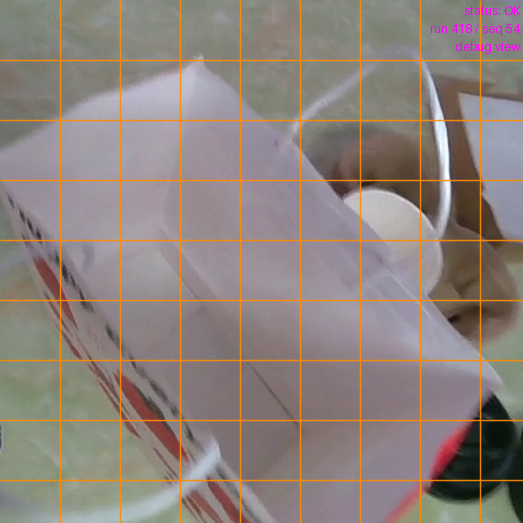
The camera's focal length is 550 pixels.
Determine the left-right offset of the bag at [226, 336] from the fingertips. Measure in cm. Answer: 3.0 cm left
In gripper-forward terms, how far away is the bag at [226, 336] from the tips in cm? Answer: 29.5 cm
